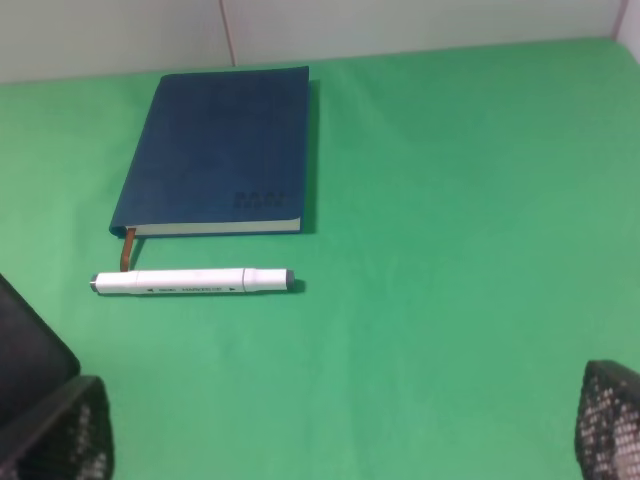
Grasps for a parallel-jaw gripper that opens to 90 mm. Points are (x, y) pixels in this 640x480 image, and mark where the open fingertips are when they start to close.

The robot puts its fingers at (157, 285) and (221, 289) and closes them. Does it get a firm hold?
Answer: No

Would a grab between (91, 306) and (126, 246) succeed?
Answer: No

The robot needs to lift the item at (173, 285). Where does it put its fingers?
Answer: [[169, 311], [210, 265]]

